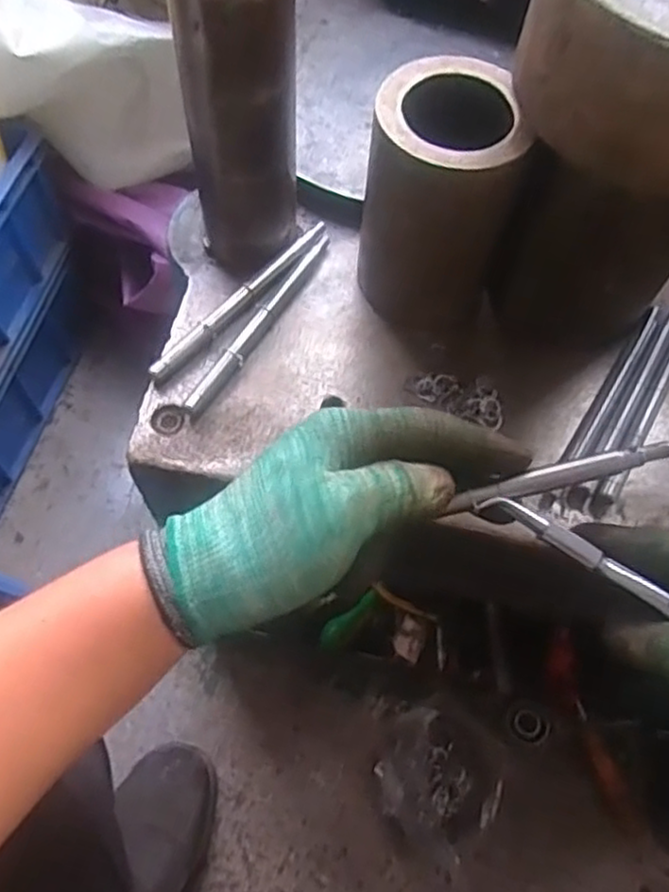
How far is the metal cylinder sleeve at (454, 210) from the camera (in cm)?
42.4
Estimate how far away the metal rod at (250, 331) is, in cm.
46.2
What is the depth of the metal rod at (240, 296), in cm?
46.7
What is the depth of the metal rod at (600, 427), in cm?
45.1
